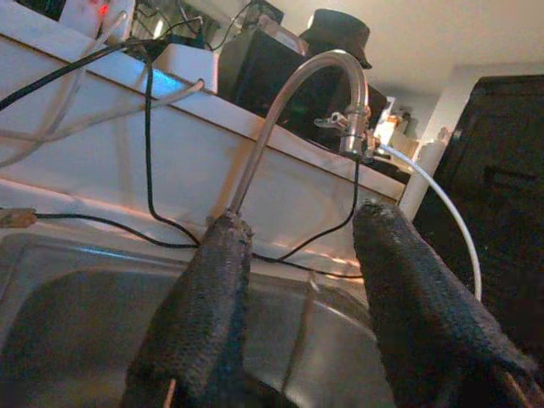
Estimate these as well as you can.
the spot at pixel (x=207, y=266) or the spot at pixel (x=332, y=285) in front: The spot at pixel (x=207, y=266).
nearest to cam (the spot at pixel (x=14, y=317)|the spot at pixel (x=48, y=202)): The spot at pixel (x=14, y=317).
the spot at pixel (x=191, y=221) depth: 0.552 meters.
farther target (the spot at pixel (x=190, y=333), the spot at pixel (x=124, y=114)): The spot at pixel (x=124, y=114).
straight-line distance the spot at pixel (x=207, y=266) to the spot at pixel (x=14, y=317): 0.303 meters.
line length the spot at pixel (x=332, y=285) to the spot at pixel (x=190, y=333): 0.639 meters.
